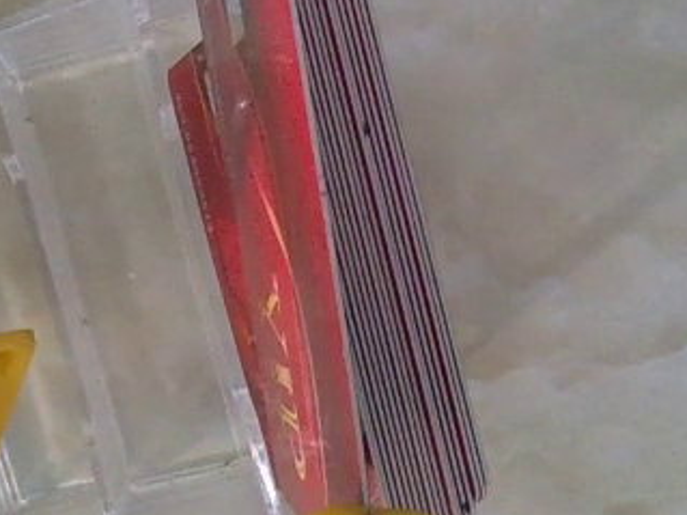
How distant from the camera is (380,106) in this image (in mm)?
121

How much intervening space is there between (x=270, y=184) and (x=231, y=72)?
1.9 cm

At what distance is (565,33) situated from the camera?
0.190 metres

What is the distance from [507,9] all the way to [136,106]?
0.090m

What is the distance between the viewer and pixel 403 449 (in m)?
0.122

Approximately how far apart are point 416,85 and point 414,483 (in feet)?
0.338

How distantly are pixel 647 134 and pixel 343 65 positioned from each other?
0.100 metres

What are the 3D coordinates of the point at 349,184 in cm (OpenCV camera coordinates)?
(0.1, -1.0, 11.9)

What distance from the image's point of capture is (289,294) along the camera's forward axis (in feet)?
0.388

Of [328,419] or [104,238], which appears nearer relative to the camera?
[328,419]

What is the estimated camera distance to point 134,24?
0.201m

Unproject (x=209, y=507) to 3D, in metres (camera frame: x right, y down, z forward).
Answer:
(-0.033, 0.061, 0.211)

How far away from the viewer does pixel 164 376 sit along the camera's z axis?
21.0 cm

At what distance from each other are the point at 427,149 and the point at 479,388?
58 millimetres

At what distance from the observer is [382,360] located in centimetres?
12.1

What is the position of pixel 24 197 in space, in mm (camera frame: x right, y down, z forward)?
(-78, -15, 209)

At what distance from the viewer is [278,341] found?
0.418 feet

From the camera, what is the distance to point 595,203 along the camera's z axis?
19.4 centimetres

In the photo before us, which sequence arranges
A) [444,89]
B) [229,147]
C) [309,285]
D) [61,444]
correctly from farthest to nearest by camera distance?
[61,444]
[444,89]
[229,147]
[309,285]

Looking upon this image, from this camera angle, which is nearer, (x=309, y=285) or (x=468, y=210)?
(x=309, y=285)

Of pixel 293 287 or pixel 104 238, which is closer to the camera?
pixel 293 287

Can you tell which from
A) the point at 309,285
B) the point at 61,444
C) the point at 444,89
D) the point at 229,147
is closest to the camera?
the point at 309,285

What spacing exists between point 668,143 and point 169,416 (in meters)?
0.136
